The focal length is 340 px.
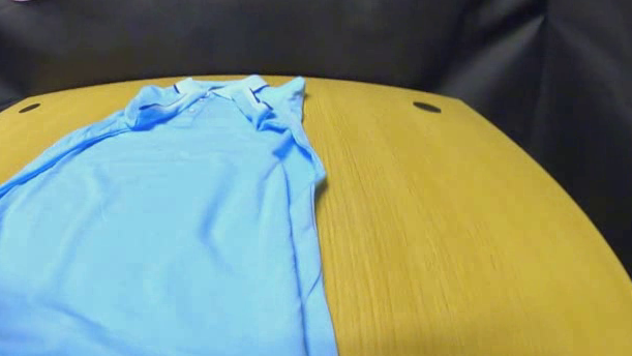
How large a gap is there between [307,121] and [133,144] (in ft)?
0.759

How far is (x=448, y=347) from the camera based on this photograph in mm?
170

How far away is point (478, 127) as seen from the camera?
556mm

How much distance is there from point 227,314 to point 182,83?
532 mm

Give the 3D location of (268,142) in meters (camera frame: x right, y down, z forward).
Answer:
(-0.053, -0.047, 0.377)

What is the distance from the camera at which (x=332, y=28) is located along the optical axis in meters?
0.649

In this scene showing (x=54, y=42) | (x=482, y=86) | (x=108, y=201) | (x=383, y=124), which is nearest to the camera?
(x=108, y=201)

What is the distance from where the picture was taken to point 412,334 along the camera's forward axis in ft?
0.580

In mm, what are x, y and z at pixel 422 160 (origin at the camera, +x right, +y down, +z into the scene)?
(129, -28, 389)

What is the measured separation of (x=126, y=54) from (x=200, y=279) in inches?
26.82

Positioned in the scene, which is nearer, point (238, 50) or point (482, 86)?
point (238, 50)

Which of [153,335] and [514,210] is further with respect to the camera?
[514,210]

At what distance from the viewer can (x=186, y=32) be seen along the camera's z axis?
616 mm

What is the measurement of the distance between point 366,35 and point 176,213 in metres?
0.617

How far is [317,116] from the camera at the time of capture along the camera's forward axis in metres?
0.479

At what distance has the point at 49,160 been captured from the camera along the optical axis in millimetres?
299

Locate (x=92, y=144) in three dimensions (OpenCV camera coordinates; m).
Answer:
(-0.274, -0.064, 0.348)

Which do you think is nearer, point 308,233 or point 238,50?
point 308,233

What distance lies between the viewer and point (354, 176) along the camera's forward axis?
1.095 feet

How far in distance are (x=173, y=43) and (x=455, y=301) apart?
0.726 metres

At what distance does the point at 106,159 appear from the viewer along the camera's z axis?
319 millimetres

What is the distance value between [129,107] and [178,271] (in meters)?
0.365

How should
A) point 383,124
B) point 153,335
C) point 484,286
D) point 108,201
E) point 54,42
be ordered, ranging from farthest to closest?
point 54,42
point 383,124
point 108,201
point 484,286
point 153,335
